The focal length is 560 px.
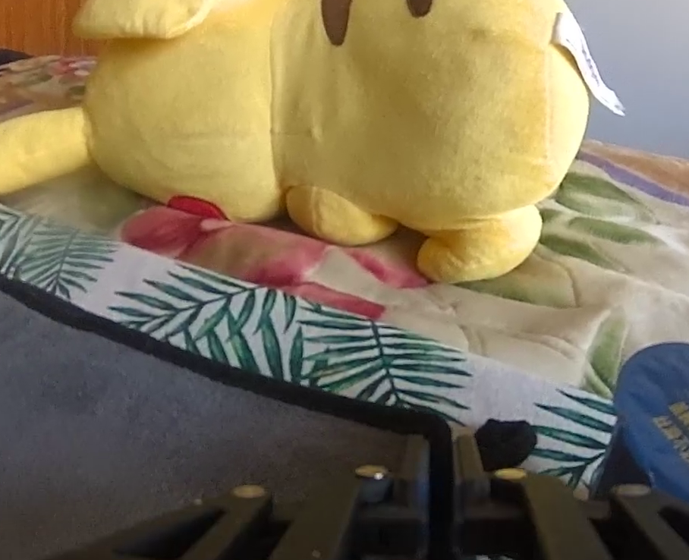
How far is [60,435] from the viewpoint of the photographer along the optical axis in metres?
0.17

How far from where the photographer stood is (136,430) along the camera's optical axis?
0.18 meters

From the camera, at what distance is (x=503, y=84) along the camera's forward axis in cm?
27.7

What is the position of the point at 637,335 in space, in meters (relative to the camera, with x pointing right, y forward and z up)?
(0.161, 0.278, -0.029)

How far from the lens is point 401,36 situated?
29.8cm

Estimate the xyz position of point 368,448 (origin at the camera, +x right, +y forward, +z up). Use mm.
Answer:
(7, 172, -53)

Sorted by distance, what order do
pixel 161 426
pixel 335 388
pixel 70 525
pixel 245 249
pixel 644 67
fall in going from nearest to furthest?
pixel 70 525
pixel 161 426
pixel 335 388
pixel 245 249
pixel 644 67

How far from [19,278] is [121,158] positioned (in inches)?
4.94

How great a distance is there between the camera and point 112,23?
0.32m

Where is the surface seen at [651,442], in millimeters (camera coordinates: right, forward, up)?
(70, 112, -38)

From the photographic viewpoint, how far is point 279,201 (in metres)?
0.37

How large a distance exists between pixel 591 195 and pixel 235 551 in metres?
0.43

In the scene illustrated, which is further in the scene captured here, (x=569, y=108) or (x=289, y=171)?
(x=289, y=171)

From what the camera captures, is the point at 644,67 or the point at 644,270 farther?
the point at 644,67

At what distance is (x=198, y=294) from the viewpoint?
26.2cm

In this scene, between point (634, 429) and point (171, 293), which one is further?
point (171, 293)

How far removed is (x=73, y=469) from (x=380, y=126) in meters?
0.24

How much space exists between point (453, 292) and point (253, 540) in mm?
260

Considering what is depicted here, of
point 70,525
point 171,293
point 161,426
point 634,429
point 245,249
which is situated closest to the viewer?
point 634,429

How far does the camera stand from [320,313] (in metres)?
0.25

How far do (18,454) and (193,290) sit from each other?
12.2 cm

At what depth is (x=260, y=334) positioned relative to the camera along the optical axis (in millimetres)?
240

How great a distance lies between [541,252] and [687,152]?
3.254 feet
